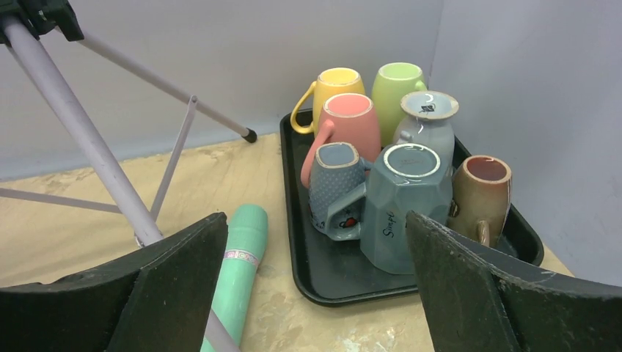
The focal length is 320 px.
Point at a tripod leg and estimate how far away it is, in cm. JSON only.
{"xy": [81, 139], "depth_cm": 19.5}
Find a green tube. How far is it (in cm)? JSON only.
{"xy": [241, 257], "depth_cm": 30.1}
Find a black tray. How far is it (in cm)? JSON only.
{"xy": [345, 293], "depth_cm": 30.1}
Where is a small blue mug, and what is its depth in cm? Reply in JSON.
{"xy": [336, 186], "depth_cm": 31.3}
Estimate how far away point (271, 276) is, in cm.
32.5
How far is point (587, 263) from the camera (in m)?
0.321
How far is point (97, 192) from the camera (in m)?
0.447
